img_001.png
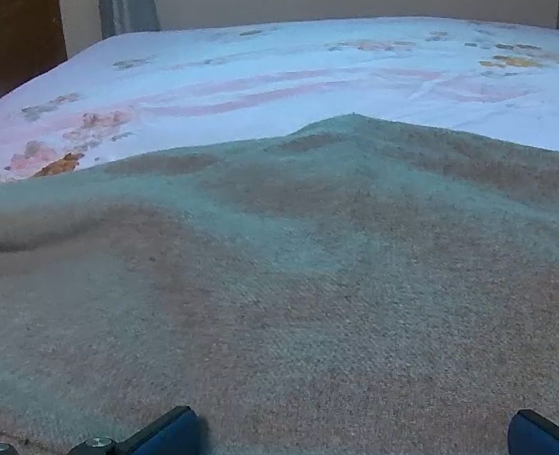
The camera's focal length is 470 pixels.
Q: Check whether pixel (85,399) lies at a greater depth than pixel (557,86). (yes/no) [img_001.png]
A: No
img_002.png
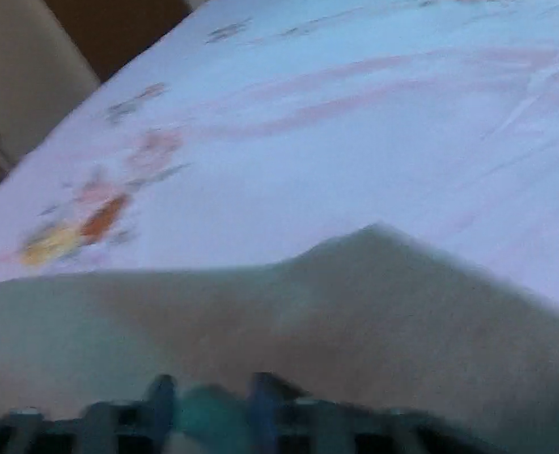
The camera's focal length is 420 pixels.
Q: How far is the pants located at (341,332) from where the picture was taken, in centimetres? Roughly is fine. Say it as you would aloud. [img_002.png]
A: Fifteen centimetres
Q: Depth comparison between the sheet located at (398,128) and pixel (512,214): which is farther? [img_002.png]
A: The sheet located at (398,128)
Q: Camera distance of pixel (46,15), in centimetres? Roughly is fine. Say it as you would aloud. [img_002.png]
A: One hundred eighty-seven centimetres
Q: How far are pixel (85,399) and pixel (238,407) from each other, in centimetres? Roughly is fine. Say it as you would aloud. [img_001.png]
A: Five centimetres
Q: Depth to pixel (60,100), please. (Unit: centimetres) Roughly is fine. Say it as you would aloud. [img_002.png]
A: Two hundred two centimetres
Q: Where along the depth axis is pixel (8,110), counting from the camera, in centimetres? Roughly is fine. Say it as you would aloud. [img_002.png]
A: One hundred seventy-seven centimetres
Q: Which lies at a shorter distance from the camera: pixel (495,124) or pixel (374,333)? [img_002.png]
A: Pixel (374,333)
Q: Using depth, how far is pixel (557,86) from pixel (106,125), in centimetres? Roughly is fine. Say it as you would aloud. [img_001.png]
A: Fifty centimetres
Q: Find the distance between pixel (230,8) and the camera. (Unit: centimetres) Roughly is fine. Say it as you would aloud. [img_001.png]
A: One hundred fifty-five centimetres
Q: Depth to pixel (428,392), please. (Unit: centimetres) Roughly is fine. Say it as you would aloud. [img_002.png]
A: Thirteen centimetres
